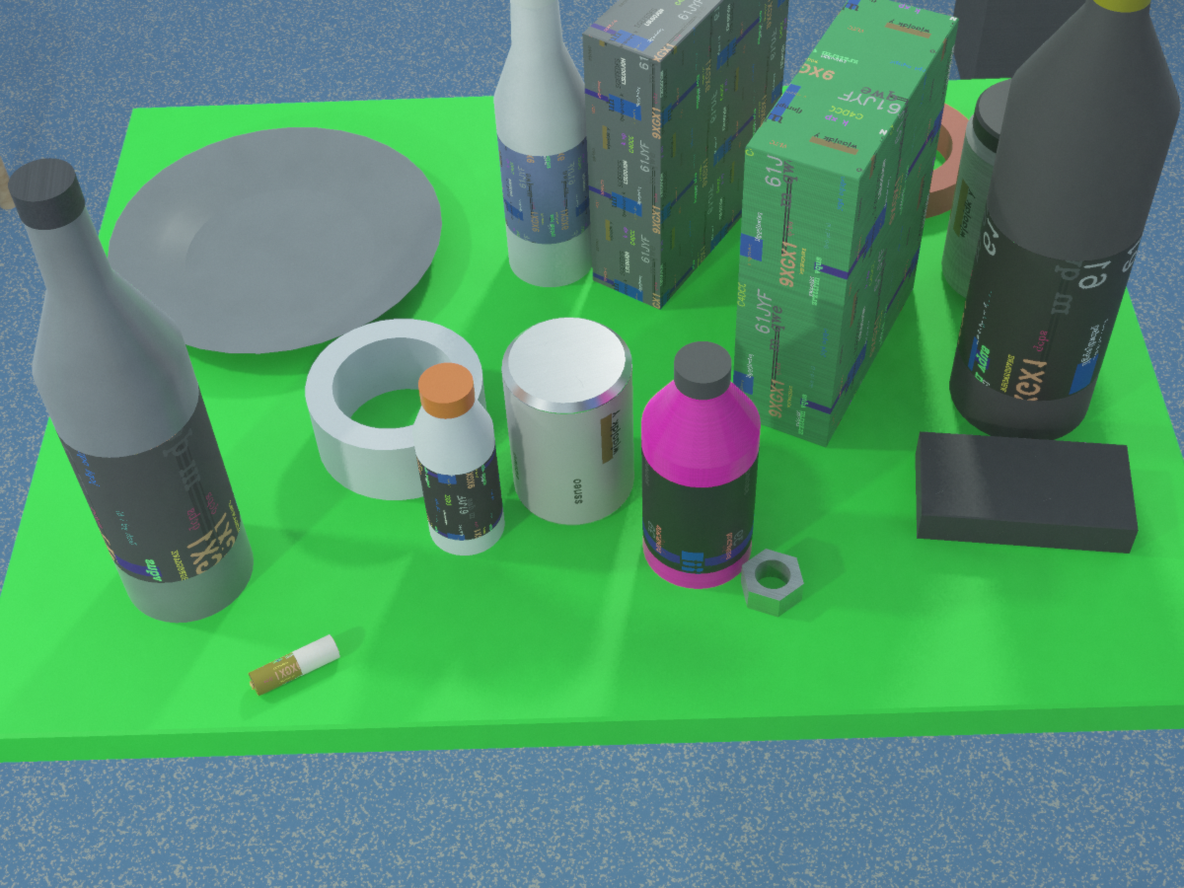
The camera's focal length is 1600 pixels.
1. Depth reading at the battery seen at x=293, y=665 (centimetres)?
89.3cm
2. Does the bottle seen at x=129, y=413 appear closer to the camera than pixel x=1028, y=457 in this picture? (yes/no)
yes
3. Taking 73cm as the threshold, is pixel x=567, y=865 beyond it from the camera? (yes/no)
yes
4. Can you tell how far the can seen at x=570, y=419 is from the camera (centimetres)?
88.8cm
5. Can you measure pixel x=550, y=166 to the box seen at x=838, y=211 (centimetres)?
23.3cm
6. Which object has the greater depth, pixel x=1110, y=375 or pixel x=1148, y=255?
pixel x=1148, y=255
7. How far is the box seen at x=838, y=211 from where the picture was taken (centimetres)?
85.6cm
